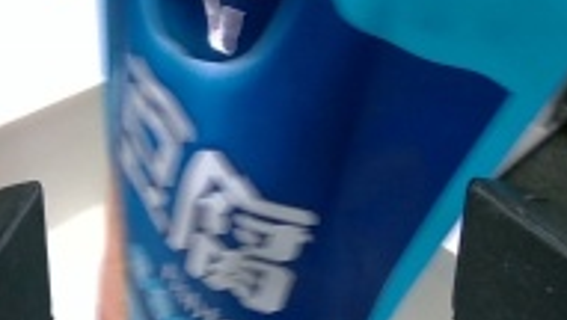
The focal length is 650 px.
What is the direct line distance between pixel column 408, row 63 and pixel column 384, row 125? Report lengths in inches. Reply in plain English.
My estimate is 0.6 inches.
which is deeper pixel column 384, row 125 or pixel column 366, row 306
Reply in plain English.
Pixel column 366, row 306 is further away.
Does pixel column 482, row 63 sit beyond the 10 inches mark from the camera? Yes or no?
no
